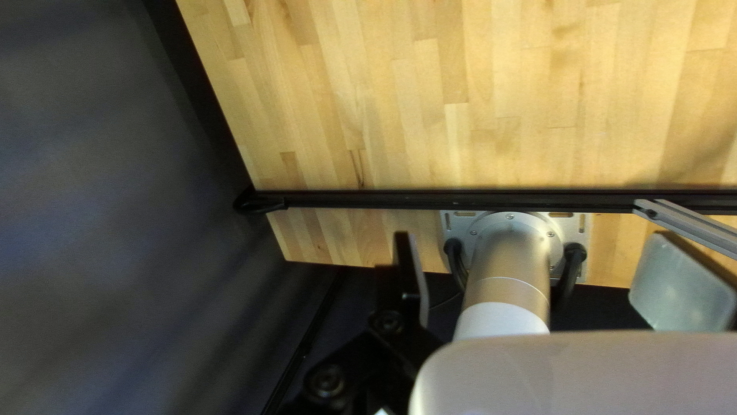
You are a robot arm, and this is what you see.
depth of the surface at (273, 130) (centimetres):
58.9
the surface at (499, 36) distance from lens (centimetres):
41.6
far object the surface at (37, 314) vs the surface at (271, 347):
surface at (271, 347)
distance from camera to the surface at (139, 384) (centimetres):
62.7
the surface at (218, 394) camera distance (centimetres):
76.7
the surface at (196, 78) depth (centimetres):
74.3
